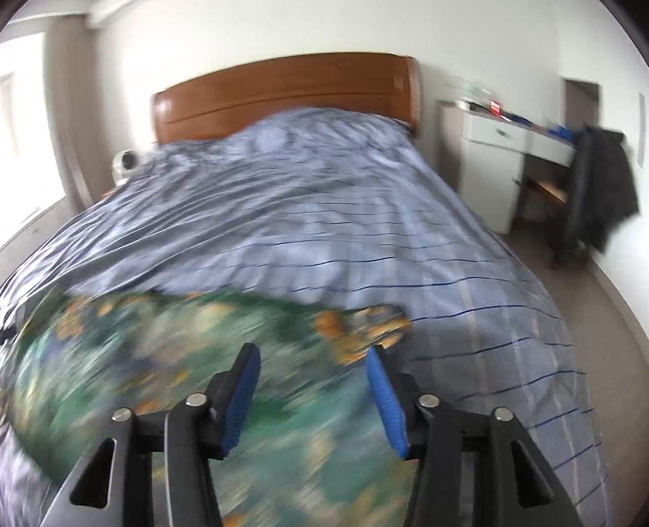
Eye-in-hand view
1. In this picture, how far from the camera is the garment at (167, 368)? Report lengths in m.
Somewhere near 0.192 meters.
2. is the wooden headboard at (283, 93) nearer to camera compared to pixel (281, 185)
no
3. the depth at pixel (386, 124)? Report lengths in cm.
112.6 centimeters or so.
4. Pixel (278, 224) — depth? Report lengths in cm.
The depth is 51.4 centimeters.
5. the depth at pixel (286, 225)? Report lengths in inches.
Roughly 19.9 inches from the viewpoint.
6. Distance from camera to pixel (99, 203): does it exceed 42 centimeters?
yes
